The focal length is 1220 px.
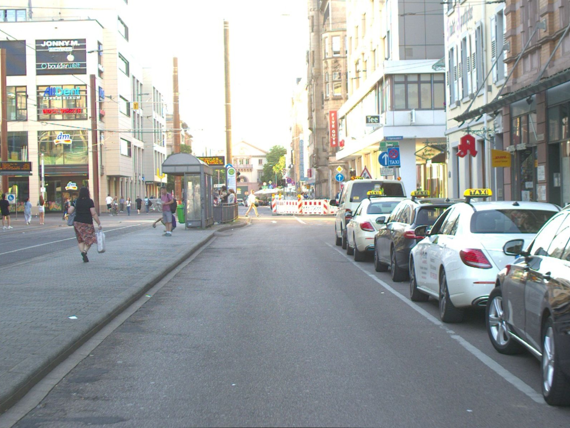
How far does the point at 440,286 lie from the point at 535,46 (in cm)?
1882

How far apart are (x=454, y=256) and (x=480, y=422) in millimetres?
6281

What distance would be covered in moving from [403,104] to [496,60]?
2309cm

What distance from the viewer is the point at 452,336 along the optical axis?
1349cm

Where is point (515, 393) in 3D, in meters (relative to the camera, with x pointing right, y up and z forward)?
(1.83, -1.41, 9.69)

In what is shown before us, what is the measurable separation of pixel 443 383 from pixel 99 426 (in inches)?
128

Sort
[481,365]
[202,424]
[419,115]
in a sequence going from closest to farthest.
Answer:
[202,424]
[481,365]
[419,115]

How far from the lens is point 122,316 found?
14.7m

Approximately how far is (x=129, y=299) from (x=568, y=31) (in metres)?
16.5

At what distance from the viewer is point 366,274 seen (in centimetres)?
2385

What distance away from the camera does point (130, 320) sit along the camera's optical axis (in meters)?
15.1

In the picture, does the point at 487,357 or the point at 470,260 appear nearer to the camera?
the point at 487,357

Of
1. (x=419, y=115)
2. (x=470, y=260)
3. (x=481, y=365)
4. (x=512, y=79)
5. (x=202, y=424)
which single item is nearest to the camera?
(x=202, y=424)

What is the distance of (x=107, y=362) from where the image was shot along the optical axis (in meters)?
11.4

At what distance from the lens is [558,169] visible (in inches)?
1159

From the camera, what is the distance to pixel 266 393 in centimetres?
974

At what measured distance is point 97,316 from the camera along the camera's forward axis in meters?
14.2

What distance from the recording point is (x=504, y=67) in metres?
37.4

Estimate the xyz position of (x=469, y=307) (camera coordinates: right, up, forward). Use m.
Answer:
(2.10, -1.06, 13.94)

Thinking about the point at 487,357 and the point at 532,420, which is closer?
the point at 532,420

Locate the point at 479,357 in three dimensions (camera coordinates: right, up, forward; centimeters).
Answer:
(188, -137, 1182)

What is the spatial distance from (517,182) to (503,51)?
4969 millimetres

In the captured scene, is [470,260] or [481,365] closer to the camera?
[481,365]
